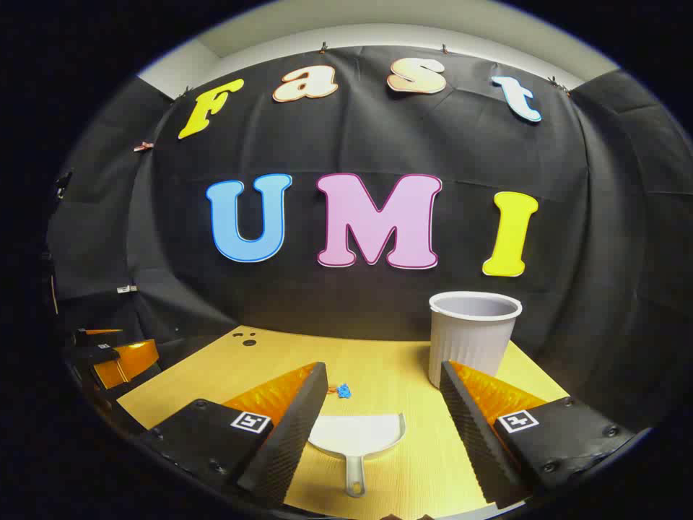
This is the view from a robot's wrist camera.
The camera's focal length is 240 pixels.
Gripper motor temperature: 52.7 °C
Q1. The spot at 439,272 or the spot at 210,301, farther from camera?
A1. the spot at 210,301

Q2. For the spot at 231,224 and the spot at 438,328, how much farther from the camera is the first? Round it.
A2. about 14 inches

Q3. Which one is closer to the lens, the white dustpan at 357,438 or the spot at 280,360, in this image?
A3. the white dustpan at 357,438

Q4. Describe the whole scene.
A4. Through a fisheye lens, two dark gripper fingers with orange parts and square markers reach over a light wooden table holding a white dustpan, a pale bin and a small blue item. Behind the table hangs a black cloth with colourful letters spelling "Fast UMI".

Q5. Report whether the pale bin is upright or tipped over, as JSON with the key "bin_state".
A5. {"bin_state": "upright"}

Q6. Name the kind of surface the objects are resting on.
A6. They are resting on a light wood-coloured tabletop.

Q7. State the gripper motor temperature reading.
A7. 52.7 °C

